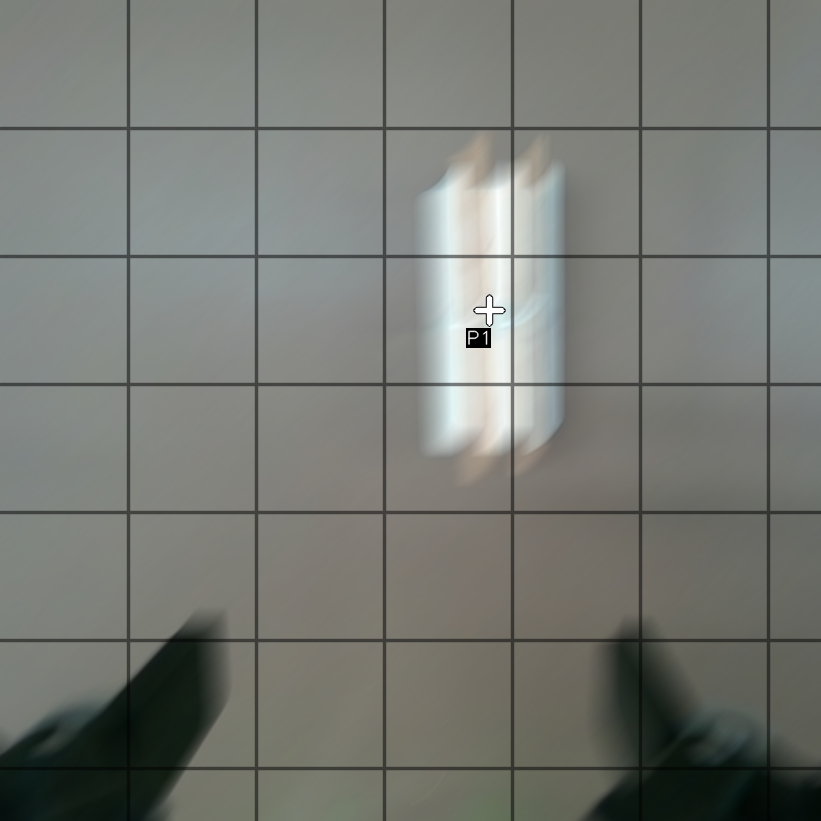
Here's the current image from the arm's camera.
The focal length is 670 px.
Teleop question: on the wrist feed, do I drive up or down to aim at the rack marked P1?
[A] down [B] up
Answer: [B] up
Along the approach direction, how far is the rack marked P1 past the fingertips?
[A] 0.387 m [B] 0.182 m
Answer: [A] 0.387 m
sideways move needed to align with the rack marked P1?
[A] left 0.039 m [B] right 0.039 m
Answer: [B] right 0.039 m
